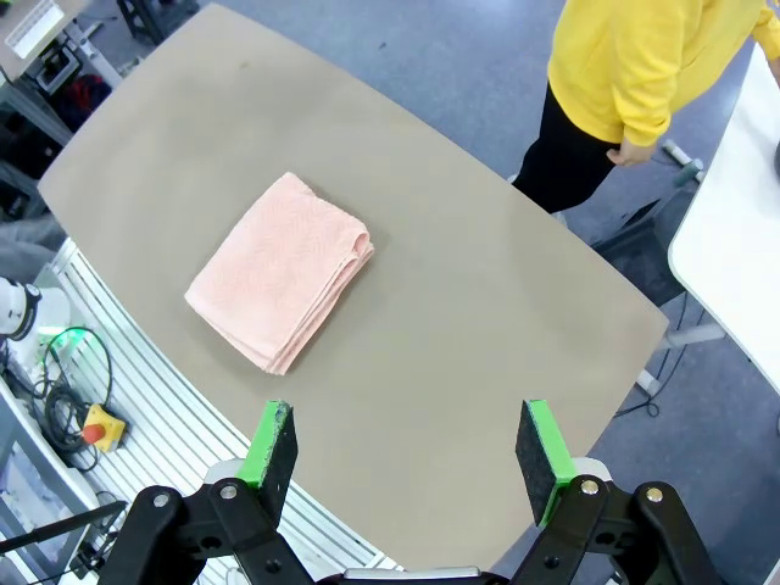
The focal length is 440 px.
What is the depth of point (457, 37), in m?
1.798
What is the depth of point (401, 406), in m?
0.659
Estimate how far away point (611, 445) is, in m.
1.456
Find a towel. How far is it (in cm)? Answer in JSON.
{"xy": [274, 279], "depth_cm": 64.0}
